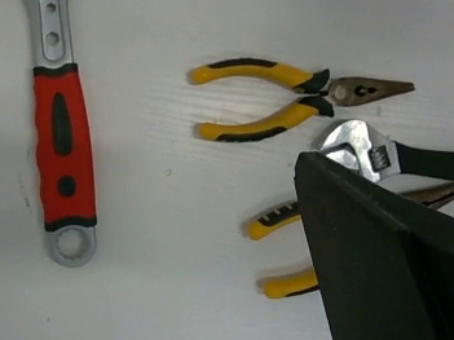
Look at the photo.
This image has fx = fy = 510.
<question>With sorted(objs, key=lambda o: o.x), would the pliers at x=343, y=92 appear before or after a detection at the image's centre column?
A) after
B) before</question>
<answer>A) after</answer>
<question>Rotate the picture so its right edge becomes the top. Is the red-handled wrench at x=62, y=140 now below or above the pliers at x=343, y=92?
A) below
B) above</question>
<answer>A) below</answer>
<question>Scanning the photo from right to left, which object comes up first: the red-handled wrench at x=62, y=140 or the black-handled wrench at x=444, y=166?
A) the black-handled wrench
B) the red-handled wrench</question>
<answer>A) the black-handled wrench</answer>
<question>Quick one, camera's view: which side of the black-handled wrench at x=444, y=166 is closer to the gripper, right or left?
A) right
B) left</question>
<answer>B) left</answer>
